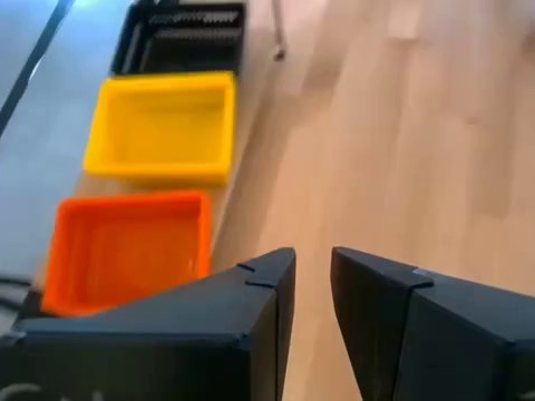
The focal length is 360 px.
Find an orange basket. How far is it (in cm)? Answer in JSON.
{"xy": [129, 251], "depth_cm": 40.0}
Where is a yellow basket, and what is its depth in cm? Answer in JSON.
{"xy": [164, 115], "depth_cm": 44.8}
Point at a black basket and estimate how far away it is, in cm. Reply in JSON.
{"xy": [182, 38], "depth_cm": 50.0}
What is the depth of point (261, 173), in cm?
48.2
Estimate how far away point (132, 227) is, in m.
0.41
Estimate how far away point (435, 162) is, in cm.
45.7
